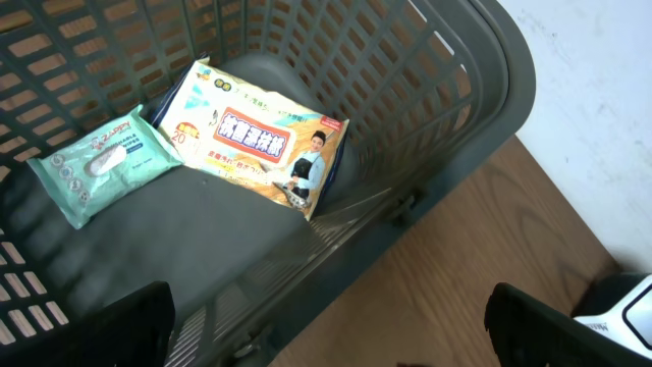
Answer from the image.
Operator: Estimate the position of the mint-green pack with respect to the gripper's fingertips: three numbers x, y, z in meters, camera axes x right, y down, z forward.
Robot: (-0.215, -0.065, 0.252)
